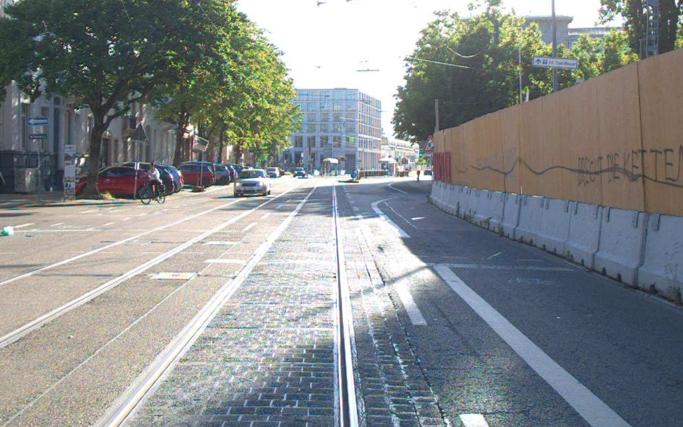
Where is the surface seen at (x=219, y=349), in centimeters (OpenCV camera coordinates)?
(-100, 106, 716)

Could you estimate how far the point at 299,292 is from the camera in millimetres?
10411

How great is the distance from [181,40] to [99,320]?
34743 millimetres

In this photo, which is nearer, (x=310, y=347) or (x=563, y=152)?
(x=310, y=347)

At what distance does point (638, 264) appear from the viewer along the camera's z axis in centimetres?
1197

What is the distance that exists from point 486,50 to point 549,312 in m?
43.1

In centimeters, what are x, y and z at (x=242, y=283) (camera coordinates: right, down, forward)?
(-126, 85, 1104)

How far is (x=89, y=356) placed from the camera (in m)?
6.87

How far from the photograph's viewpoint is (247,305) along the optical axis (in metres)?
9.44

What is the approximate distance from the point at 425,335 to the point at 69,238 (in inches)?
477

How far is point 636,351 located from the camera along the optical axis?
24.5 feet

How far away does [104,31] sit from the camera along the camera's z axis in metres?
32.6

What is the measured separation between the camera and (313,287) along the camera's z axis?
11013mm

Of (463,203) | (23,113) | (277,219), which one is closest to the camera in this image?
(277,219)

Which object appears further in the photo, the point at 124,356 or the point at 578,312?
the point at 578,312

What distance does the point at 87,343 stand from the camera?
24.3 feet

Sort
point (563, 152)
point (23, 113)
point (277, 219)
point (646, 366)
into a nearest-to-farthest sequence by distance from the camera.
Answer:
point (646, 366)
point (563, 152)
point (277, 219)
point (23, 113)

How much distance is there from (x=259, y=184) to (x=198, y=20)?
10597 mm

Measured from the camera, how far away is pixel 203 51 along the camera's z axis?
3575 centimetres

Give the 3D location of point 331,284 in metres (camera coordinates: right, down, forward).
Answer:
(-0.13, 0.87, 11.20)

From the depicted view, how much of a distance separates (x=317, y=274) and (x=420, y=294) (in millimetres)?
2228

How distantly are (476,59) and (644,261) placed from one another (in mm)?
41550

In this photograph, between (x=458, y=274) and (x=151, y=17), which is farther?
(x=151, y=17)
